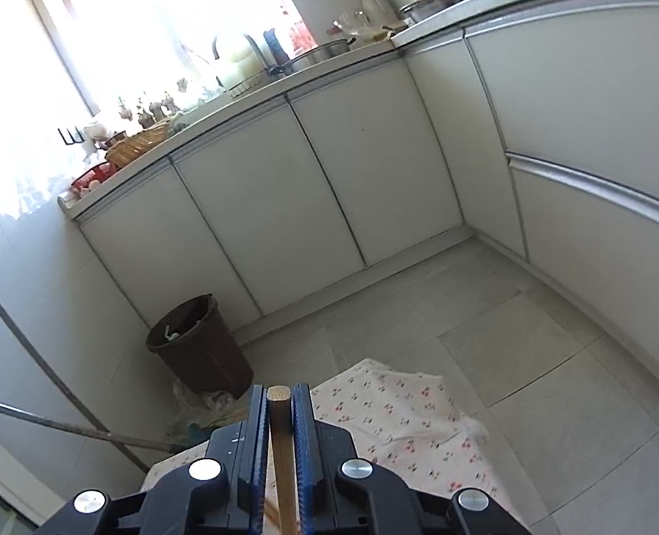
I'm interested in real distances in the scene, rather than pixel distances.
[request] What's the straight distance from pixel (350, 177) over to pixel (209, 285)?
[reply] About 589 millimeters, straight-line.
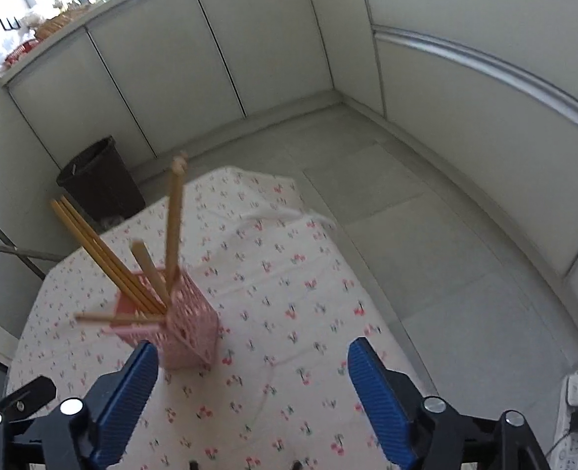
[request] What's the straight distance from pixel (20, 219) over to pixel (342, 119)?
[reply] About 1237 millimeters, straight-line.
